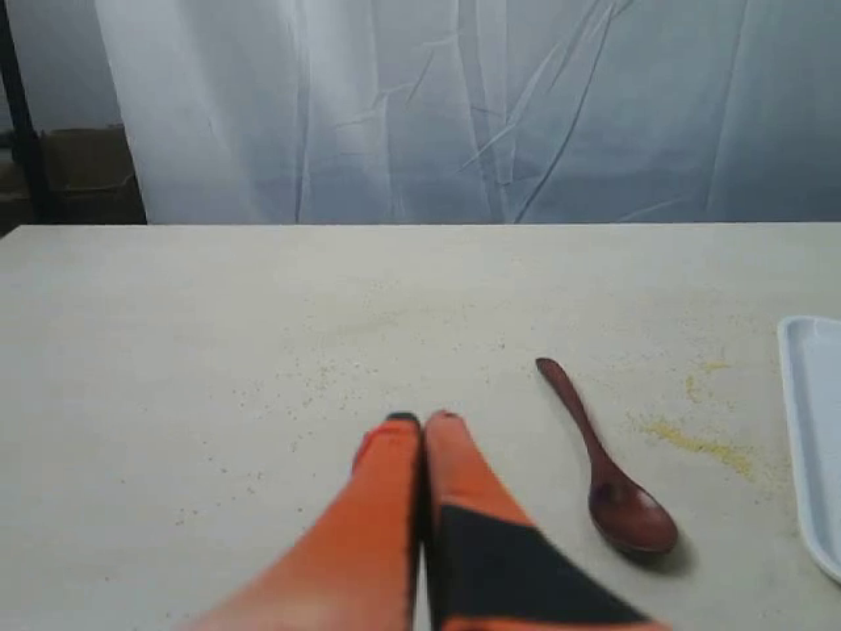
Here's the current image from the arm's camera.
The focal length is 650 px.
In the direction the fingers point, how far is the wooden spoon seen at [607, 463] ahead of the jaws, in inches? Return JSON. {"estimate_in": 8.3}
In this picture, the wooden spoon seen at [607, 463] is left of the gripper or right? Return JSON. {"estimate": "right"}
